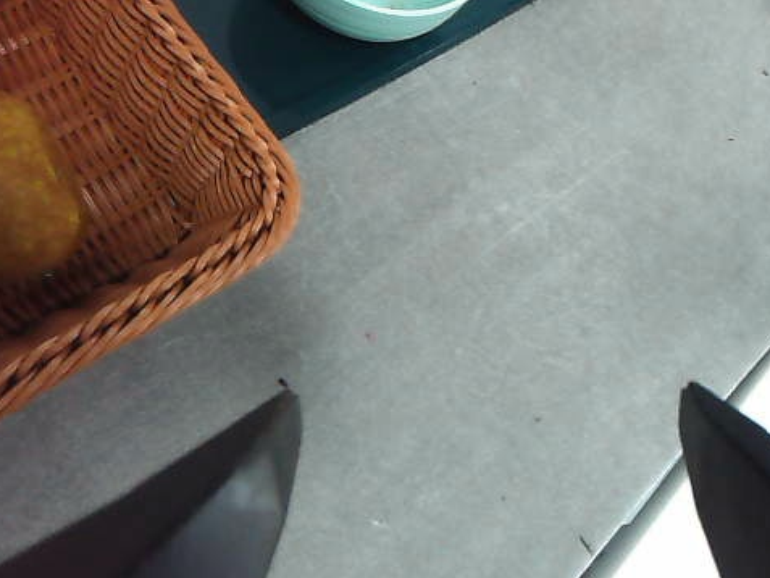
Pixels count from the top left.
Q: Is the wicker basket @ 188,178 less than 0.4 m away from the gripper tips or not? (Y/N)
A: Y
